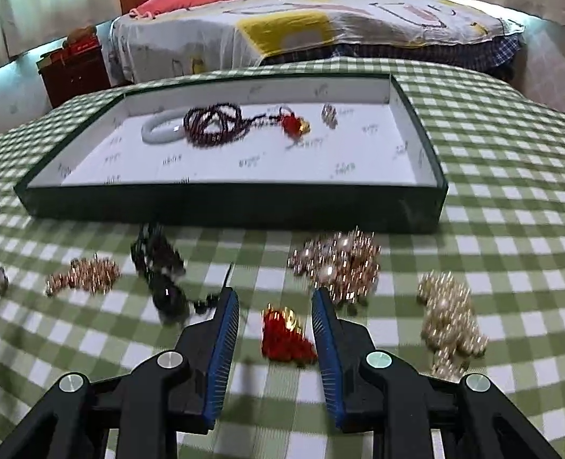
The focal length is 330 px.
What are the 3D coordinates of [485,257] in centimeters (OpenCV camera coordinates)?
(12.1, 1.8, 16.9)

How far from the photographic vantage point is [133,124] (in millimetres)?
356

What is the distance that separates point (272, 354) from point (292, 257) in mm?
61

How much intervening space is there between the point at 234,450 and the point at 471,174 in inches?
9.69

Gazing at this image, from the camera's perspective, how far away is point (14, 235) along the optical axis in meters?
0.223

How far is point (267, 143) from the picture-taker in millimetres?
282

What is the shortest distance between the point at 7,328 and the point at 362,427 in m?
0.218

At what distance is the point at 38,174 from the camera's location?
0.800 ft

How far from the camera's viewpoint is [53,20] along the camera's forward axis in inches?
61.02

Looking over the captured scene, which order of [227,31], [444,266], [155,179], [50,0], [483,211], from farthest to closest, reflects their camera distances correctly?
[50,0] > [227,31] > [155,179] > [483,211] > [444,266]

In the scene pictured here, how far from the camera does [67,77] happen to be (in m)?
1.658

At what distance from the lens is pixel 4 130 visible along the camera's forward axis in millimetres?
1784

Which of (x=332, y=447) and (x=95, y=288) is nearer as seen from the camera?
(x=332, y=447)

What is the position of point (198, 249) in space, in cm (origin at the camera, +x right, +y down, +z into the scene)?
(-5.1, 1.2, 19.7)

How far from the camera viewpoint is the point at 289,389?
129 mm

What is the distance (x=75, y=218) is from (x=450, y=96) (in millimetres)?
422

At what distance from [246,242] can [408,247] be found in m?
0.096

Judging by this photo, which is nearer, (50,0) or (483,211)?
(483,211)

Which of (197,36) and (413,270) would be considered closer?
(413,270)

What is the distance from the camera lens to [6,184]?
30.1 centimetres

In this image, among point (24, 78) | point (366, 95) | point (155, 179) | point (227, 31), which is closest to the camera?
point (155, 179)

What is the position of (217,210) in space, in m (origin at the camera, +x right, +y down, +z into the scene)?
(-0.039, -0.012, 0.196)

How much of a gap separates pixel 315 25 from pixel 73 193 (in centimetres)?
61.9
